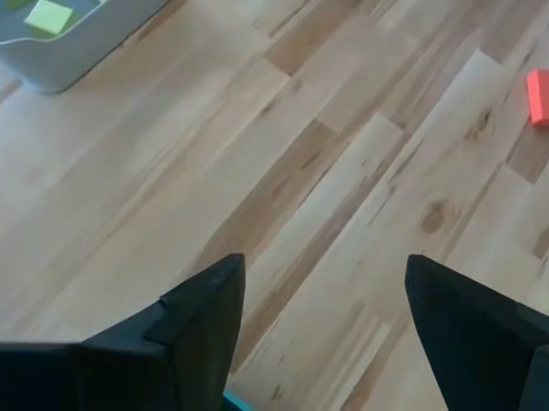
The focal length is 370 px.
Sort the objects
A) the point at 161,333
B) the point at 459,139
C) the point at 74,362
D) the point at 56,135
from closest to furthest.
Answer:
the point at 74,362 → the point at 161,333 → the point at 56,135 → the point at 459,139

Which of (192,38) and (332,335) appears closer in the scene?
(332,335)

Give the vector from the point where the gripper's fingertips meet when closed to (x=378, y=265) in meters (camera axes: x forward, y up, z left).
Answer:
(0.225, -0.035, -0.078)

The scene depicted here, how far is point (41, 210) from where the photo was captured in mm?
326

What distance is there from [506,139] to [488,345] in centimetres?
38.1

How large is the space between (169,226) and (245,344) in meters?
0.120

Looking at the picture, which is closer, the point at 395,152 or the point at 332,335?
the point at 332,335

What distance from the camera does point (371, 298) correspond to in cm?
32.6

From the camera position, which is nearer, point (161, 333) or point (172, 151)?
point (161, 333)

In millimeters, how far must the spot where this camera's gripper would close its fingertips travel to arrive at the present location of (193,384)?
53

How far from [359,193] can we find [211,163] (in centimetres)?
14.2

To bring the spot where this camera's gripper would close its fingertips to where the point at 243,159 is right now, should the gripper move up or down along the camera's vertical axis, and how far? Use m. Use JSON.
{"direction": "up", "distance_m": 0.063}

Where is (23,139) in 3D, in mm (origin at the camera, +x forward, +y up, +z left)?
(339, 58, 220)

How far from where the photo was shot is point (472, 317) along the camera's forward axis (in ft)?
0.232

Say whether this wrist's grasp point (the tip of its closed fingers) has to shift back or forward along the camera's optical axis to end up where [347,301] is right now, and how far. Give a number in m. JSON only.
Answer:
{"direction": "forward", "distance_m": 0.216}

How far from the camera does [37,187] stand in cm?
33.0

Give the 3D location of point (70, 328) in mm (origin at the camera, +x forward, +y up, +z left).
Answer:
(306, -99, 163)

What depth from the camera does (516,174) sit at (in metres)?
0.365

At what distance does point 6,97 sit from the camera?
347 mm

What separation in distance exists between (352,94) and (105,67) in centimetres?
24.0

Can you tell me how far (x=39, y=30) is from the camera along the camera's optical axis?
0.331m

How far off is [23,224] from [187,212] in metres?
0.134

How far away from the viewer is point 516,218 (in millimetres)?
353

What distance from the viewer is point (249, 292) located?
0.321m

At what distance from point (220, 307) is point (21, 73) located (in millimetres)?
332

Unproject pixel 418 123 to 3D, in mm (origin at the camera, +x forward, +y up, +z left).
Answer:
(370, 84, -147)

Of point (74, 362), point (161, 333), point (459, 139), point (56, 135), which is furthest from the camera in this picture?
point (459, 139)
